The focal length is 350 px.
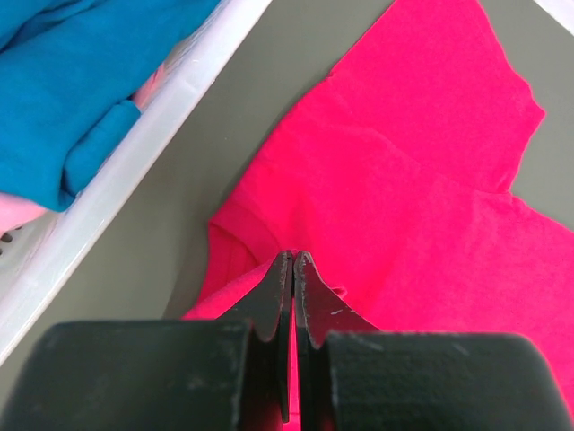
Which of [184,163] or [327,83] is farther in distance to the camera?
[327,83]

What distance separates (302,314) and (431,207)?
262mm

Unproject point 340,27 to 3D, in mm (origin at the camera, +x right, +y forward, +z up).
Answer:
(39, 280, 152)

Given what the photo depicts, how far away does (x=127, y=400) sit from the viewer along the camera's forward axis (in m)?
0.03

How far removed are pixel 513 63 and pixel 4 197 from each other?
42.4 cm

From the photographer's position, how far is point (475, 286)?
1.097 ft

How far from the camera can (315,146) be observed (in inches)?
10.64

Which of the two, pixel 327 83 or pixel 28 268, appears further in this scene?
pixel 327 83

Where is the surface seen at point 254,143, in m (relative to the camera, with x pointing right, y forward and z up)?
(-0.028, 0.260, 0.054)

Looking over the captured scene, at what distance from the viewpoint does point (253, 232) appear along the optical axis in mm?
256

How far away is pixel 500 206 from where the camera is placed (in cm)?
33.9

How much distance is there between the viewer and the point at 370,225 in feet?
0.96

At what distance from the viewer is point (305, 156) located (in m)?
0.27

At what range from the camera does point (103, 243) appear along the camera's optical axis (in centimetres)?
23.0

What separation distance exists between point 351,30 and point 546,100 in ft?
0.76

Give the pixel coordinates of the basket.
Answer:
(152, 135)

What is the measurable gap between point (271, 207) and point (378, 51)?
0.16 metres

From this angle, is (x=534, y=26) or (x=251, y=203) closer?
(x=251, y=203)

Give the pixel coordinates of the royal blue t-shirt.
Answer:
[72, 90]
